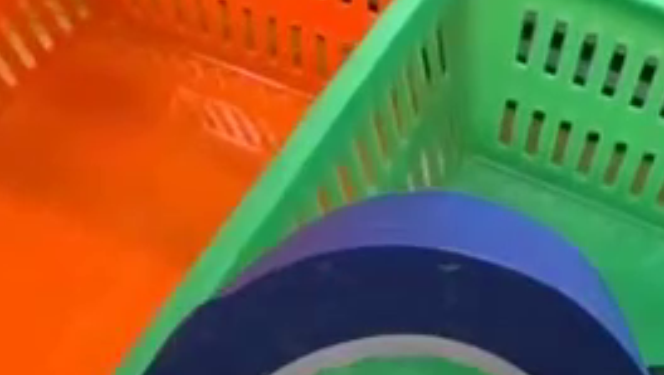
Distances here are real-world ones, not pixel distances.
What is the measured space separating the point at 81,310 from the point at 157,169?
41 mm

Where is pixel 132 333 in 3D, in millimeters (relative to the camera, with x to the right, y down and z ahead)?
(-42, 33, 193)

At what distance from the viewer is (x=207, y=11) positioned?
228 millimetres

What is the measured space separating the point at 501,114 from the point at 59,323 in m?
0.109

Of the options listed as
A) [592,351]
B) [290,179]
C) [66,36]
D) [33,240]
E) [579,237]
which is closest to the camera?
[592,351]

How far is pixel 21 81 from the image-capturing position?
0.771 feet

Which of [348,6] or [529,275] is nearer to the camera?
[529,275]

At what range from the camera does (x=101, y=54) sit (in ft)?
0.804

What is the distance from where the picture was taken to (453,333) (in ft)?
0.260

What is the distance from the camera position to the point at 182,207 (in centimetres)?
21.3

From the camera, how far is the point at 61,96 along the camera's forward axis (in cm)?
23.8

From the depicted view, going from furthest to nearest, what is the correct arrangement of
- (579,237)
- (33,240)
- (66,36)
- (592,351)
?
(66,36) → (33,240) → (579,237) → (592,351)

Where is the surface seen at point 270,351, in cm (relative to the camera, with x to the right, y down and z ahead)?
(-0.6, 1.6, 8.4)

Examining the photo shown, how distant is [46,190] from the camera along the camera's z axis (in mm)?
220

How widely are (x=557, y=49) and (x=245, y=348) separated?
124mm

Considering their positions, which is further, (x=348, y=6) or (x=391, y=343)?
(x=348, y=6)

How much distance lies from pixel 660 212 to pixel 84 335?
0.133m

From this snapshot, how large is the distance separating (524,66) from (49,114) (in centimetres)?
12.7

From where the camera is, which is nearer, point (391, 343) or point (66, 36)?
point (391, 343)

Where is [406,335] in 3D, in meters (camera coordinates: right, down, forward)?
(0.007, 0.015, 0.080)

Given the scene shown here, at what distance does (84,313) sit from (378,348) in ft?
0.429

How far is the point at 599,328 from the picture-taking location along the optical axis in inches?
2.97

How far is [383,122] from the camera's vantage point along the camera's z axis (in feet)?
0.527
